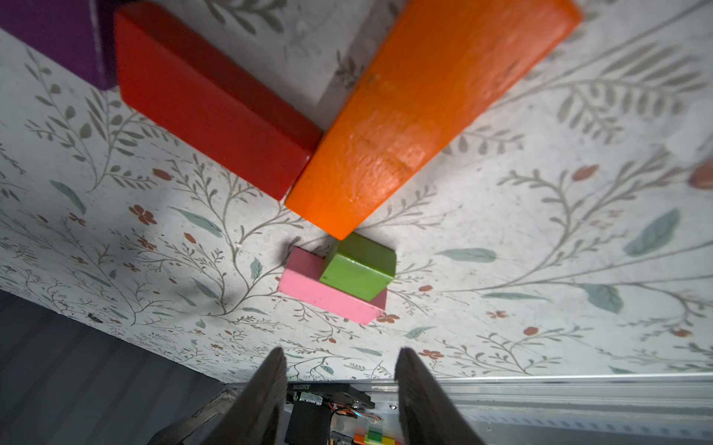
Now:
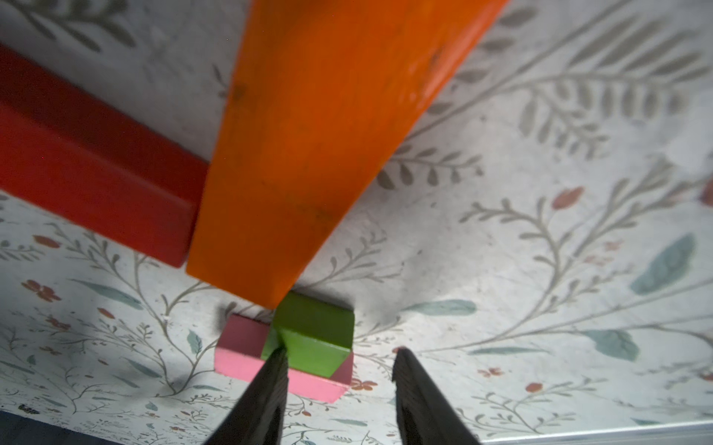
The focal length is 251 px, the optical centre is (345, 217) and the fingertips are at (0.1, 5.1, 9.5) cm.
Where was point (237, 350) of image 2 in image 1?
[301, 273]
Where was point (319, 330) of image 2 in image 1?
[372, 261]
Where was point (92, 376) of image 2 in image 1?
[159, 293]
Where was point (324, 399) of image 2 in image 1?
[358, 322]
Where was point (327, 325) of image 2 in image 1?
[376, 259]
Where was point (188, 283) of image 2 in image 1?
[265, 218]
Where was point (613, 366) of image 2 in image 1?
[600, 317]
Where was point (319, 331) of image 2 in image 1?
[371, 262]
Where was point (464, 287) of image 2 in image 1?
[490, 239]
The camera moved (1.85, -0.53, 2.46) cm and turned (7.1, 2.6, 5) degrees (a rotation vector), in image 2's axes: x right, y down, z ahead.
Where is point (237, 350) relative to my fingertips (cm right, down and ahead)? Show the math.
In image 1: (301, 273)
Lens distortion: small
Without the rotation = (301, 273) rotated by (-7.1, -2.6, -5) degrees = (294, 312)
Shift in x = 294 - 237 = 57 px
Pixels from centre = 294 - 345 = -51 px
Depth = (focal length · move right - pixels from centre · move ahead) / shift = (251 · 1.85 - (-51) · 2.46) / 57 = (464.35 - (-125.46)) / 57 = 589.81 / 57 = 10.3 cm
Right of the camera ≈ -4.4 cm
Down from the camera ≈ 5.1 cm
Offset = (right, down, depth) - fingertips = (-4.4, 5.1, 10.3) - (0.1, 5.1, 9.5) = (-4.5, 0.0, 0.8) cm
Between the fingers? maybe
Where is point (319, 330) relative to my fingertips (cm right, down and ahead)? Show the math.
In image 1: (372, 261)
Lens distortion: small
Without the rotation = (372, 261) rotated by (-7.1, -2.6, -5) degrees = (366, 292)
Shift in x = 366 - 319 = 47 px
Pixels from centre = 366 - 345 = 21 px
Depth = (focal length · move right - pixels from centre · move ahead) / shift = (251 · 1.85 - 21 · 2.46) / 47 = (464.35 - 51.66) / 47 = 412.69 / 47 = 8.8 cm
Right of the camera ≈ -0.9 cm
Down from the camera ≈ 3.7 cm
Offset = (right, down, depth) - fingertips = (-0.9, 3.7, 8.8) - (0.1, 5.1, 9.5) = (-1.0, -1.4, -0.7) cm
Between the fingers? maybe
